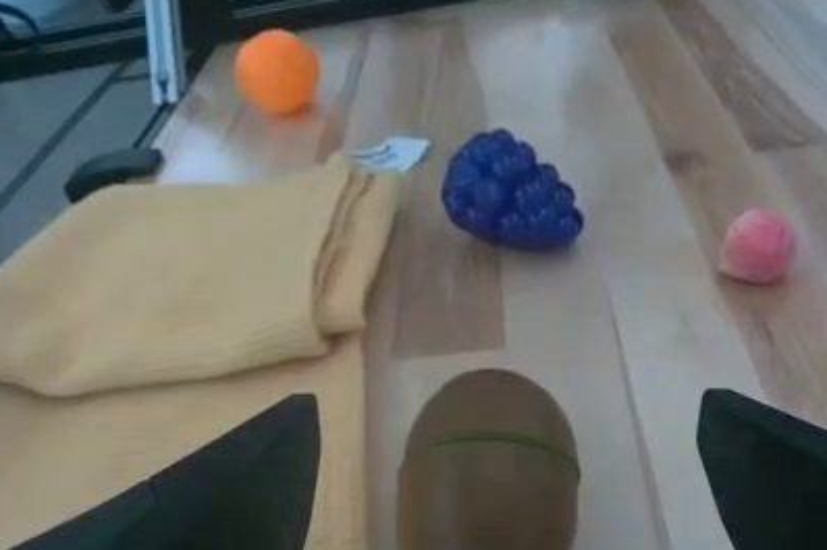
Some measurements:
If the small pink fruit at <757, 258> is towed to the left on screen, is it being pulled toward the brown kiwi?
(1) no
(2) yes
(2)
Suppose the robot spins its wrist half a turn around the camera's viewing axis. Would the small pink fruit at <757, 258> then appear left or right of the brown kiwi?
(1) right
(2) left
(2)
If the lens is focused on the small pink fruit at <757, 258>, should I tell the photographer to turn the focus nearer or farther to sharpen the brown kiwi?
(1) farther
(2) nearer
(2)
